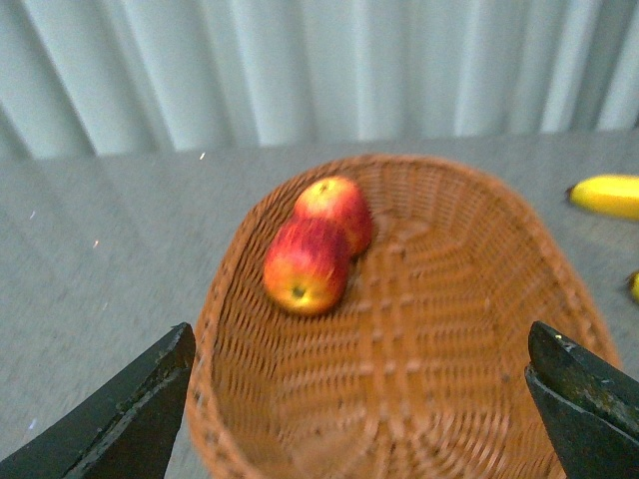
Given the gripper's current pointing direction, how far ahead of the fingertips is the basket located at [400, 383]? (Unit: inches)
approx. 4.1 in
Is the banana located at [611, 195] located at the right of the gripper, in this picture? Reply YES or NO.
YES
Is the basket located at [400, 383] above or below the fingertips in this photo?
below
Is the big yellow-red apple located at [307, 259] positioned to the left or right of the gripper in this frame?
left
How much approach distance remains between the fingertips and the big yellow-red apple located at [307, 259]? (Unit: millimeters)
approx. 161 mm
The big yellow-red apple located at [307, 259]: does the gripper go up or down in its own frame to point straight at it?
down
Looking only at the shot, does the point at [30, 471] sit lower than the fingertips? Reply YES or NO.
YES
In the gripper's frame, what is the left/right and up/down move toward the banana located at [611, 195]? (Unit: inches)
right by 10.7 in, then down by 3.1 in
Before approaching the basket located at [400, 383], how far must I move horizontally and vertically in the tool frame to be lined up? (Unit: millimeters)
right by 45 mm, then down by 140 mm
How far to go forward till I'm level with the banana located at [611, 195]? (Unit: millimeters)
approx. 275 mm
